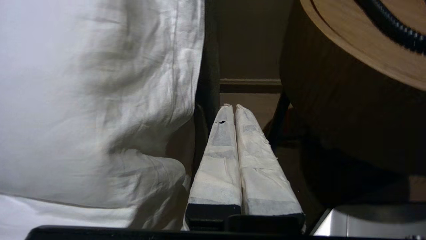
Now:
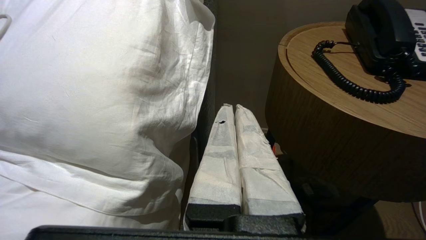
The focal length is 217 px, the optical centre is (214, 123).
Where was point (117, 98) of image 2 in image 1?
[69, 107]
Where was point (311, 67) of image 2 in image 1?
[346, 10]
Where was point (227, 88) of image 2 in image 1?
[232, 38]
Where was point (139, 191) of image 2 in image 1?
[126, 221]
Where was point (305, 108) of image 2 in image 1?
[338, 74]
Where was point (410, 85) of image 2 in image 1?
out of view
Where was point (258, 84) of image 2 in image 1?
[269, 28]
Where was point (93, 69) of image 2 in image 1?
[24, 66]
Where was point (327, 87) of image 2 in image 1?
[372, 41]
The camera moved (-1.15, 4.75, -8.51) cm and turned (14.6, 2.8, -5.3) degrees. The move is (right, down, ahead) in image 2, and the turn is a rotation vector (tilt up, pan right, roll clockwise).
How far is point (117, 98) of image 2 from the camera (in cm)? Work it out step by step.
Same point in image 1: (69, 107)
Lens distortion: small
With the camera's turn undone = (69, 107) rotated by (-14.6, -2.8, 5.3) degrees = (52, 149)
Disparity in x = 52 − 117 = -65 px
Pixels from centre = 52 − 214 = -162 px
Depth = (focal length × move right − pixels from centre × move ahead) ÷ disparity = (217 × (-1.15) − (-162) × (-8.51)) ÷ (-65) = (-249.55 − 1378.62) ÷ (-65) = -1628.17 ÷ (-65) = 25.0 cm
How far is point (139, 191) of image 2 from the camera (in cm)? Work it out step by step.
Same point in image 1: (126, 221)
Lens distortion: small
With the camera's turn undone = (126, 221) rotated by (-14.6, -2.8, 5.3) degrees = (84, 290)
Disparity in y = 290 − 191 = 99 px
Pixels from centre = 290 − 123 = 167 px
Depth = (focal length × move down − pixels from centre × move ahead) ÷ disparity = (217 × 4.75 − 167 × (-8.51)) ÷ 99 = (1030.75 − (-1421.17)) ÷ 99 = 2451.92 ÷ 99 = 24.8 cm
